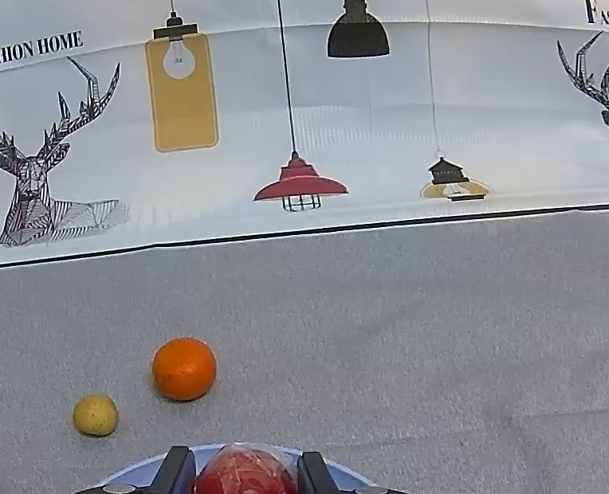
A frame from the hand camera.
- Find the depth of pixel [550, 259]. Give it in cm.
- 44.4 centimetres, roughly.
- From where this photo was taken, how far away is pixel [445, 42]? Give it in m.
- About 0.542 metres from the camera.
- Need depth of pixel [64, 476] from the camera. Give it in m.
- 0.302 metres, roughly.
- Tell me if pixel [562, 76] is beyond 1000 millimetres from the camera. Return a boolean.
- false
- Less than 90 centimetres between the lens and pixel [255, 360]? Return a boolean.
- true
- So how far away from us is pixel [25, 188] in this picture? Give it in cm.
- That's 54.2 centimetres.
